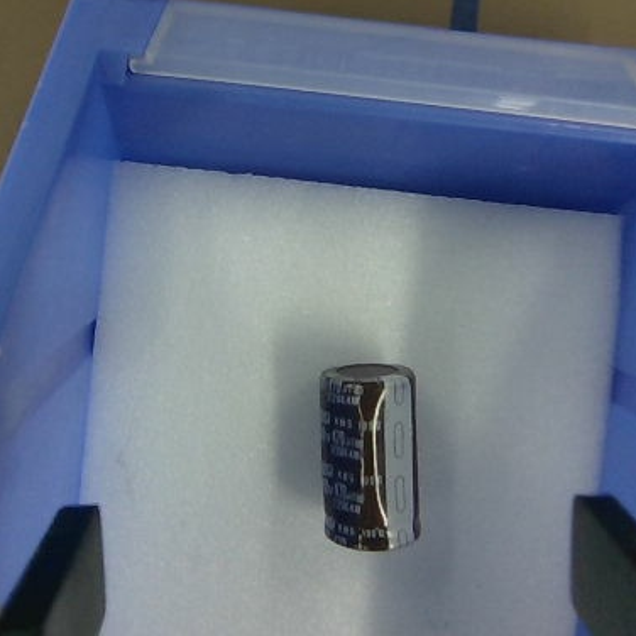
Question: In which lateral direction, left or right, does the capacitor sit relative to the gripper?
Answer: Right

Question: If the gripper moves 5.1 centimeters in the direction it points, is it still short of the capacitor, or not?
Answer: Yes

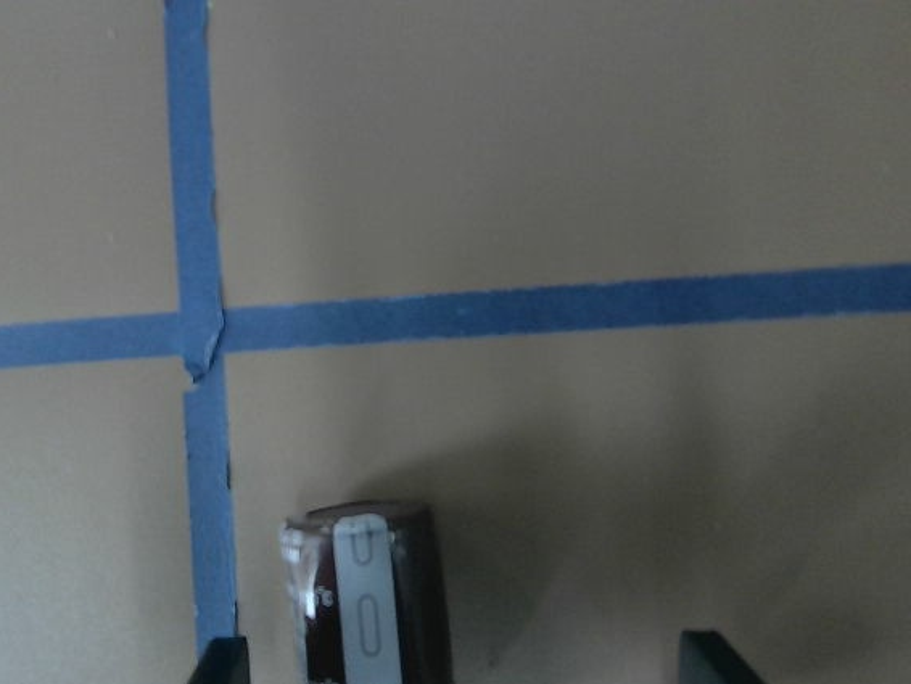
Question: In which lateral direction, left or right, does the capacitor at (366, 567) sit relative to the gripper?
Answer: Left

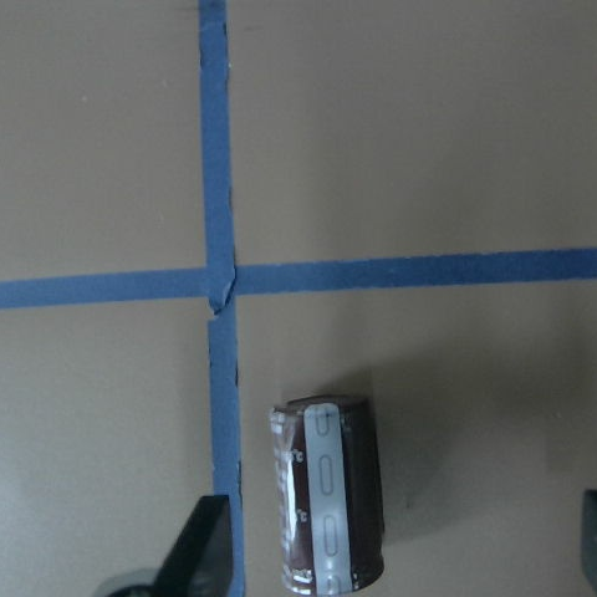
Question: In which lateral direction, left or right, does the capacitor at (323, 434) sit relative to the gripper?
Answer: Left

